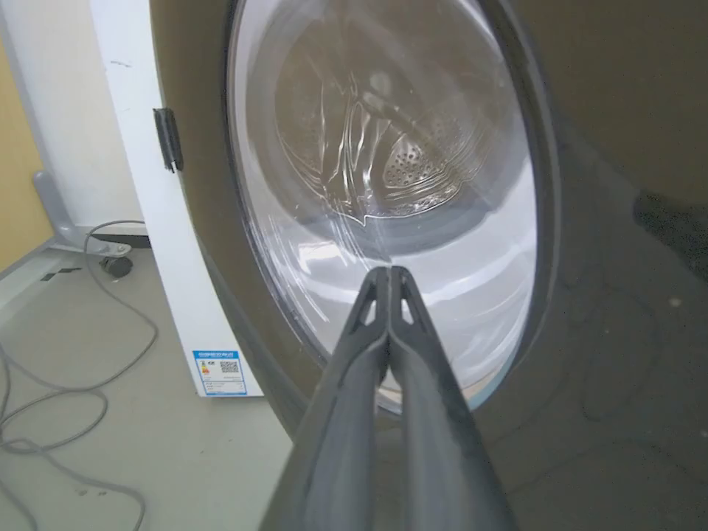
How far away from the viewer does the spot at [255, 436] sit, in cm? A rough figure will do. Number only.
62

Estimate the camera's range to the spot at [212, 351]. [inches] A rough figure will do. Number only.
23

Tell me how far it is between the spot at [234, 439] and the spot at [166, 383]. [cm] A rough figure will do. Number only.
19

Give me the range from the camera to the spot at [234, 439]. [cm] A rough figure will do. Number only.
62

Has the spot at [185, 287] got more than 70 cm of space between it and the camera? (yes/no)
no

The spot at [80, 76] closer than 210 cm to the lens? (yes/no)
yes

